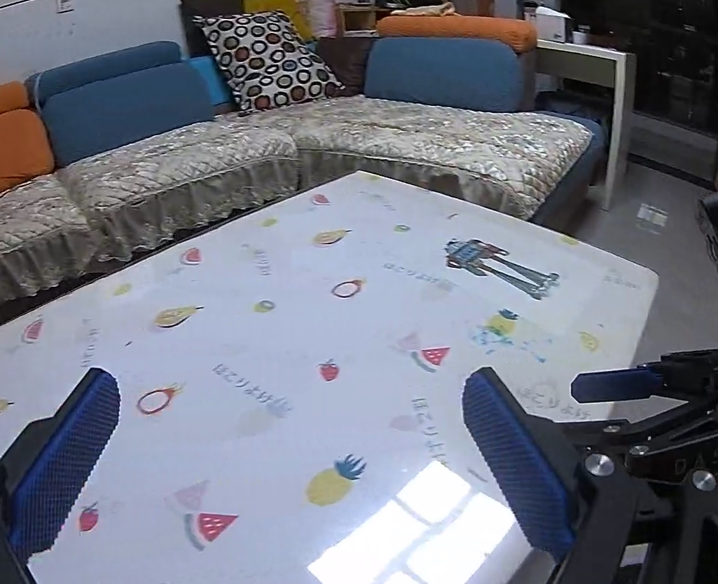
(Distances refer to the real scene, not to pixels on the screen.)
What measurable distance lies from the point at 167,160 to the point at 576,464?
1368 millimetres

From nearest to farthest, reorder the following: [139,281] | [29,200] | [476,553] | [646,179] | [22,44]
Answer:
[476,553], [139,281], [29,200], [22,44], [646,179]

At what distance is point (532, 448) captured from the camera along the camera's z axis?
8.3 cm

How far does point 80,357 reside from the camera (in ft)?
1.507

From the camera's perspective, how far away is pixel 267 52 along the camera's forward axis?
1817 millimetres

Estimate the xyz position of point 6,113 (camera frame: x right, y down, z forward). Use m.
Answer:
(-1.398, -0.711, 1.196)

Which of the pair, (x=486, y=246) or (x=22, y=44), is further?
(x=22, y=44)

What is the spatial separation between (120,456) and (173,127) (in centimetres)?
166.6

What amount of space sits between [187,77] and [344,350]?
5.821 ft

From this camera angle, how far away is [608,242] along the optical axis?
5.187ft

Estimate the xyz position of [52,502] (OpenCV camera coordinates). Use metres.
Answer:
(-0.061, 0.046, 0.066)

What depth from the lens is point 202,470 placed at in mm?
349

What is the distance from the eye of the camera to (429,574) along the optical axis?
27.3cm

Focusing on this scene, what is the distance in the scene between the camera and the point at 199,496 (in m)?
0.325

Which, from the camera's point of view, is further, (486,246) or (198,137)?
(198,137)

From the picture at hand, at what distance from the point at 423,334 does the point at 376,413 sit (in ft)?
0.429

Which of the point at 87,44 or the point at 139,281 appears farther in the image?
the point at 87,44

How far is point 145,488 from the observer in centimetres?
32.5

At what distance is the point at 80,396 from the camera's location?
0.282 ft

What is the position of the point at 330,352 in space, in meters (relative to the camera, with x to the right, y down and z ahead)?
(-0.030, 0.068, 0.481)

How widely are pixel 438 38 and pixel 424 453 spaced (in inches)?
72.05

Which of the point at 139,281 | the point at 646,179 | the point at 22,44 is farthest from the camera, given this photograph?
the point at 646,179

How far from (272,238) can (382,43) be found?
1.596 meters
